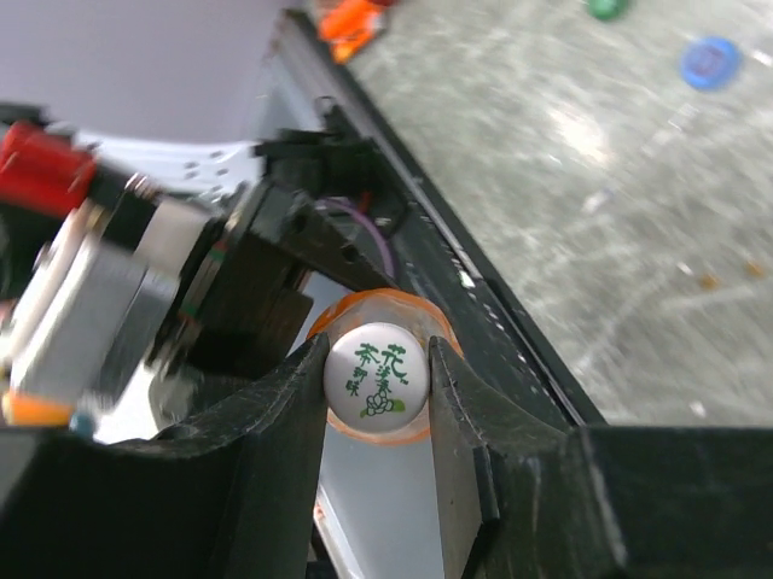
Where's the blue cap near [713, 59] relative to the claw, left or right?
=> right
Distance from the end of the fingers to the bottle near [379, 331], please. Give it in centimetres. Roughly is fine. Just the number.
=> 2
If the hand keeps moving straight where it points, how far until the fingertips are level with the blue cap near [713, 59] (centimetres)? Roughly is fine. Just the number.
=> 24
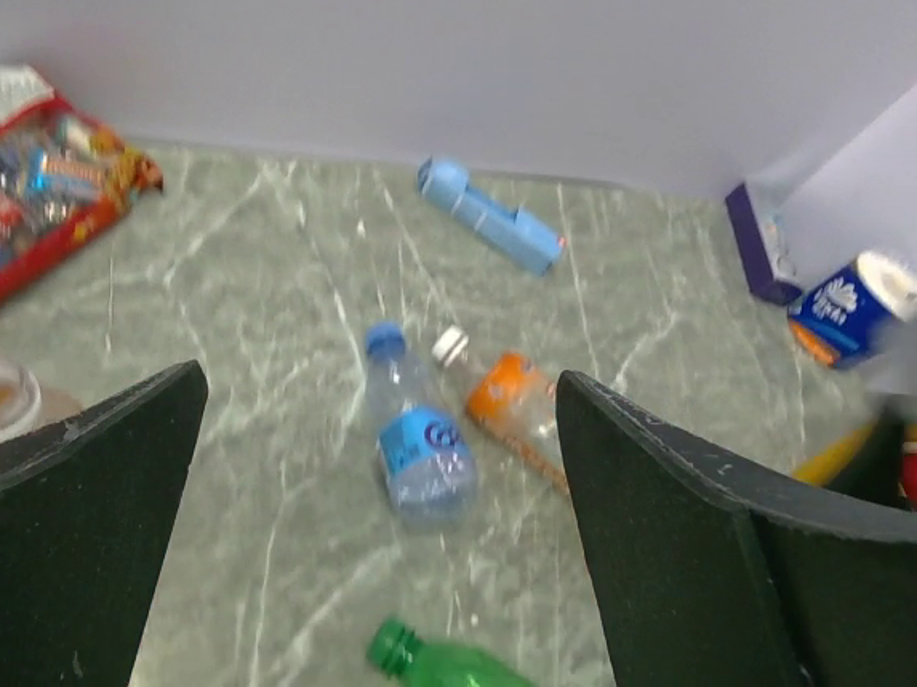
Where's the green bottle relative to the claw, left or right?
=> right
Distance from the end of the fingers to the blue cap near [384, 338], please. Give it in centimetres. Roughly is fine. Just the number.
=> 36
